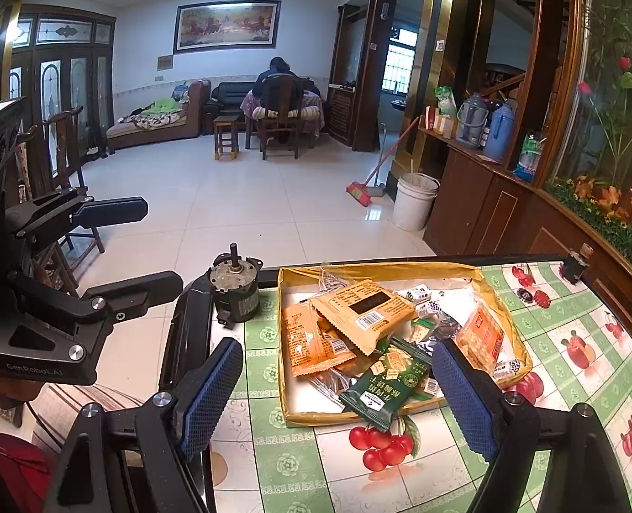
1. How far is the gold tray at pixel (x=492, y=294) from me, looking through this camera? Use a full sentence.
The gold tray at pixel (x=492, y=294) lies at roughly 33.5 cm from the camera.
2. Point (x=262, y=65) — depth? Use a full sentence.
The range from the camera to point (x=262, y=65) is 400.0 cm.
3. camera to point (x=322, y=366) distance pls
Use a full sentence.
Point (x=322, y=366) appears at a camera distance of 25.8 cm.
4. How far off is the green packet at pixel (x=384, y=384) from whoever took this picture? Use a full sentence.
Judging by eye, the green packet at pixel (x=384, y=384) is 22.4 cm from the camera.
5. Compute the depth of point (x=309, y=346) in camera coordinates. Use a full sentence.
From the lens, point (x=309, y=346) is about 26.2 cm away.
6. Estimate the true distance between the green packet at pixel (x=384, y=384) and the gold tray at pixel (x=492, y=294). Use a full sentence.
The gold tray at pixel (x=492, y=294) lies at a distance from the green packet at pixel (x=384, y=384) of about 22.7 cm.
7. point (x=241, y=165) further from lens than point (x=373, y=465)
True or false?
true
